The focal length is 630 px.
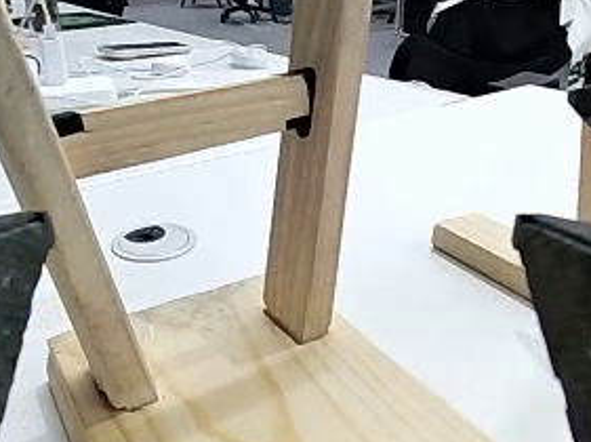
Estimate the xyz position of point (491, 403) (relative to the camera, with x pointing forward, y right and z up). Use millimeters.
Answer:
(304, 90, -84)

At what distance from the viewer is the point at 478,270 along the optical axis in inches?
16.34

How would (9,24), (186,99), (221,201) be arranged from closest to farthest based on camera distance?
1. (9,24)
2. (186,99)
3. (221,201)

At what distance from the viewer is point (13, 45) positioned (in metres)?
0.194

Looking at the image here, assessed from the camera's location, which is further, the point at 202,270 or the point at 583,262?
the point at 202,270

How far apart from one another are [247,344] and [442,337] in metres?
0.115

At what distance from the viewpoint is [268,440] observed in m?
0.243

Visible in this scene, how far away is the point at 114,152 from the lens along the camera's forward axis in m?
0.237

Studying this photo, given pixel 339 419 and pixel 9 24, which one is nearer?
pixel 9 24

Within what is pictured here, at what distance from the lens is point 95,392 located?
26.6cm

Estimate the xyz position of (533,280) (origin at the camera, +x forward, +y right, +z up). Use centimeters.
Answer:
(9.1, 3.3, -0.8)

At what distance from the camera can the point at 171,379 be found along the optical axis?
0.898ft

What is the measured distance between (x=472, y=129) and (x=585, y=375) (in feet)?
2.133

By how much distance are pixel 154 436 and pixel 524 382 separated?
179 mm

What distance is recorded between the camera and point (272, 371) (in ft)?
0.917

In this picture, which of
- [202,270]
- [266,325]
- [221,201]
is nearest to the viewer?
[266,325]

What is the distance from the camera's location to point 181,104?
24.6 centimetres

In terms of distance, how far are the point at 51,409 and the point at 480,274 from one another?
0.263m

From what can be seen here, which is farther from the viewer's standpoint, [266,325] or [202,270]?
[202,270]

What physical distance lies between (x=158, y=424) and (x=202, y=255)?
7.45 inches

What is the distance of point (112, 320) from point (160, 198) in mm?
288

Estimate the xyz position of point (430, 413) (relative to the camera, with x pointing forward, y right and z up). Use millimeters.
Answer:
(257, 53, -75)

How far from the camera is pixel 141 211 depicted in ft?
1.635
